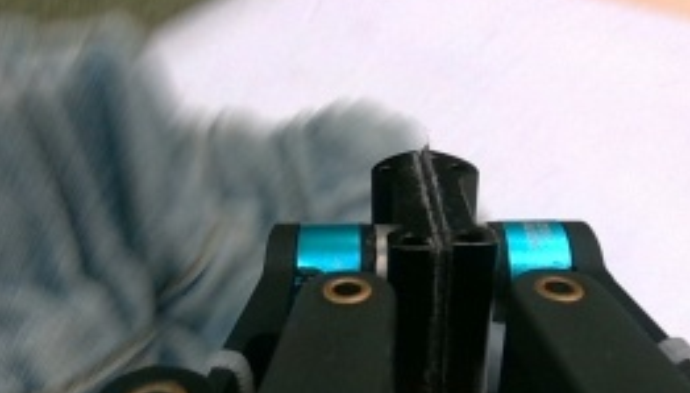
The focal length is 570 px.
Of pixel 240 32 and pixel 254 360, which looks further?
pixel 240 32

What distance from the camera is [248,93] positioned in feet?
1.026

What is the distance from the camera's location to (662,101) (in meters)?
0.241

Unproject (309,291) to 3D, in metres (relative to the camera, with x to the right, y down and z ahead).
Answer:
(-0.005, 0.013, 0.079)

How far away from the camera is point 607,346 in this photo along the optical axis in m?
0.065

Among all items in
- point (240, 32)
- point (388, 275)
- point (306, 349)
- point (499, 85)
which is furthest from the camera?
point (240, 32)

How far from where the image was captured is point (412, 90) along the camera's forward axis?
0.284 metres

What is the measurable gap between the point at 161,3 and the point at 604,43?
0.275 meters

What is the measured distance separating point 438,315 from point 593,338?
32 mm

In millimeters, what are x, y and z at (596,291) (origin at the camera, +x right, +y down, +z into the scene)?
(35, 13, 76)

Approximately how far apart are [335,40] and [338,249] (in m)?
0.255

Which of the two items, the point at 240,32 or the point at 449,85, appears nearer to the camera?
the point at 449,85

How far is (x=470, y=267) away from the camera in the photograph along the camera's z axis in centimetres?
9.2

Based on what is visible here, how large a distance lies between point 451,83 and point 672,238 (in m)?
0.128

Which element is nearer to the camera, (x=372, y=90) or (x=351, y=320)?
(x=351, y=320)

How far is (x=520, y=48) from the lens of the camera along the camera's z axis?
289 millimetres

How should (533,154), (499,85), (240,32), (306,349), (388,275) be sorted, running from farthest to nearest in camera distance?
(240,32)
(499,85)
(533,154)
(388,275)
(306,349)

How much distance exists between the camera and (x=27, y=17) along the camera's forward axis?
33.5cm

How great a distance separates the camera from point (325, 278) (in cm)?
8.2

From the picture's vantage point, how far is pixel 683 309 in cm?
17.6

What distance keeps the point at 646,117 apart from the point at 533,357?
20.2 cm

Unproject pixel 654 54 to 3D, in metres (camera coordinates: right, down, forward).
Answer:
(0.145, -0.066, 0.264)

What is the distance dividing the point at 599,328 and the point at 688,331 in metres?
0.129
